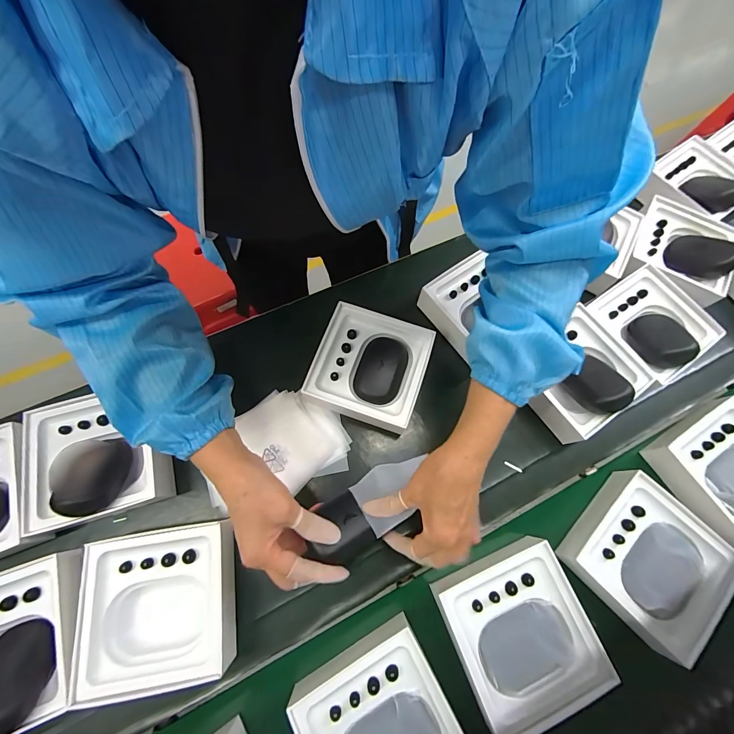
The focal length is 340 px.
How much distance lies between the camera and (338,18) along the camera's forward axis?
0.441 ft

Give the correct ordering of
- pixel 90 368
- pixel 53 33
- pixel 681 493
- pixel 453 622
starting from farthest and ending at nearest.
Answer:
pixel 681 493 → pixel 453 622 → pixel 90 368 → pixel 53 33

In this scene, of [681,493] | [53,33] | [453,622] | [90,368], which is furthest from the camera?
[681,493]

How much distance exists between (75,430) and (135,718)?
0.993 feet

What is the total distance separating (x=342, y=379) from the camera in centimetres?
43.7

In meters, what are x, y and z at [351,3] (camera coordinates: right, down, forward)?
(-0.006, -0.137, 0.130)

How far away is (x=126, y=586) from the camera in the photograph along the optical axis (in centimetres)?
35.1

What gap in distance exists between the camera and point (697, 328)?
47.1cm

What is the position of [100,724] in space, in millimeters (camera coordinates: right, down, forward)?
(-263, 353, 341)

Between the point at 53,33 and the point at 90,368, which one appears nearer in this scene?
the point at 53,33

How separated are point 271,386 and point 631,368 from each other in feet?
1.721

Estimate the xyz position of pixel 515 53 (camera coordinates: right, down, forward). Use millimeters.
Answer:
(68, -143, 158)

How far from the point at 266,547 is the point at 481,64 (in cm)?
35.7

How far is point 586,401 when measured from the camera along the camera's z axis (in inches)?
16.69

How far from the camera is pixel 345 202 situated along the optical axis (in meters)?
0.259

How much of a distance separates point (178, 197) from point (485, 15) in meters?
0.203

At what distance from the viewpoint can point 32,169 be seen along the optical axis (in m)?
0.190

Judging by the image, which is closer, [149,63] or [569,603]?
[149,63]

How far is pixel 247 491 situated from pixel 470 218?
33.5cm

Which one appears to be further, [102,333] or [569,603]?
[569,603]

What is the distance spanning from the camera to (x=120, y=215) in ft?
0.807

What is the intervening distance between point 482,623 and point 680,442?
33.1 cm

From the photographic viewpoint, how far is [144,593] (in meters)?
0.356
